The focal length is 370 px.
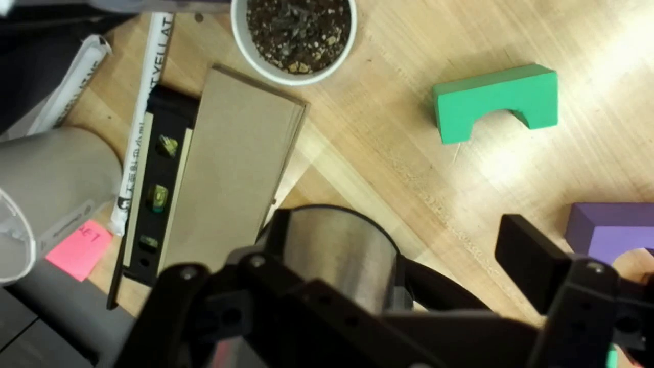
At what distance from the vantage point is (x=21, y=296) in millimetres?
2026

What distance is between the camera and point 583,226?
294 millimetres

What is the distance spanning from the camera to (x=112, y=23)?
1.005ft

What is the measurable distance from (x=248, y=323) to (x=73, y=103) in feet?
1.103

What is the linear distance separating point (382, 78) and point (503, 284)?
0.736 ft

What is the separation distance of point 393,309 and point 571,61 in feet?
0.730

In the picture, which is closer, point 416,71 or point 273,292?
point 273,292

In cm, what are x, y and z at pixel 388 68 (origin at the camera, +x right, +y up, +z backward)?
(4.7, 9.0, -29.1)

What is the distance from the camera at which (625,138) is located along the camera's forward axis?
0.286m

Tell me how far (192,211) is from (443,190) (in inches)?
9.15

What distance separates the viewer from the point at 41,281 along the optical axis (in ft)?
6.435

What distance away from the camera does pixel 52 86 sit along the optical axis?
1.080 feet

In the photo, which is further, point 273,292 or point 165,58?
point 165,58

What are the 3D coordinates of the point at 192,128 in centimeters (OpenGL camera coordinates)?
(-11.5, 4.8, -32.0)

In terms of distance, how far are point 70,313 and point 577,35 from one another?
2.484 m

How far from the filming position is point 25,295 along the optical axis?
2.018 m

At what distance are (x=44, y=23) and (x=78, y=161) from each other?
11.3 cm

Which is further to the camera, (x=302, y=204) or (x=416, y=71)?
(x=302, y=204)

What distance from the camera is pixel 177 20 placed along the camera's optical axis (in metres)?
0.300

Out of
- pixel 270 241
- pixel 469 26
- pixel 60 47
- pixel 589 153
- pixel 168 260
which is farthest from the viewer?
pixel 168 260

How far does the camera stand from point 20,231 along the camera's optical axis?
1.057 ft

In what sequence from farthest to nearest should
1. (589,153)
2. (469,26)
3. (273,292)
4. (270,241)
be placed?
1. (589,153)
2. (469,26)
3. (270,241)
4. (273,292)

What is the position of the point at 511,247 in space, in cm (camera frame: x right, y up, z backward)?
(7.3, -2.5, -14.9)
